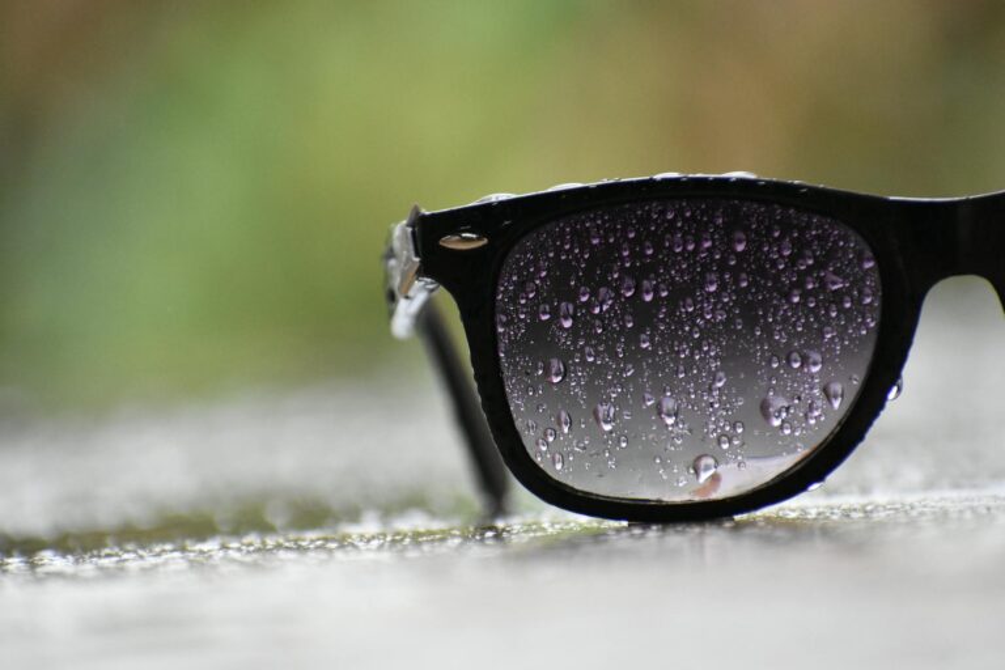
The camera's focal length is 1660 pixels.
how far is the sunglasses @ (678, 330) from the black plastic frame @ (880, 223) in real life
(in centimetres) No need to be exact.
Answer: 3 centimetres
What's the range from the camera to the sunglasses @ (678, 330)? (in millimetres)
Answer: 199 millimetres
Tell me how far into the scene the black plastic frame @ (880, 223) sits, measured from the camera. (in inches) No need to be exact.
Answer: 8 inches
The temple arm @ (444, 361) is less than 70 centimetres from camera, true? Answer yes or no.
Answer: Yes
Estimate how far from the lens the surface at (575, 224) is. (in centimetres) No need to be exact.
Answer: 20 centimetres
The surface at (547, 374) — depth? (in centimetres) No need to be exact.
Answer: 20 centimetres
